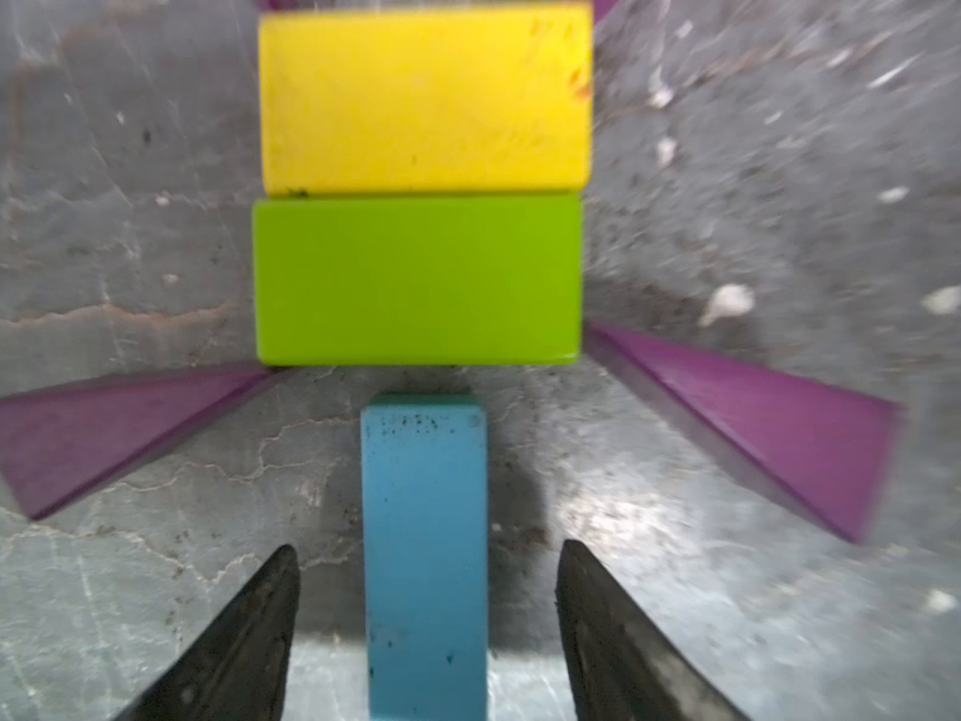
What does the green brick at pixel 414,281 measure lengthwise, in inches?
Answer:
2.3 in.
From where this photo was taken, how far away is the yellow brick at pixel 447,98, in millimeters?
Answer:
71 mm.
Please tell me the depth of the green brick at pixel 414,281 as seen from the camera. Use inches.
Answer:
2.9 in.
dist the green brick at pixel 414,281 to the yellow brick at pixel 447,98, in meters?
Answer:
0.031 m.
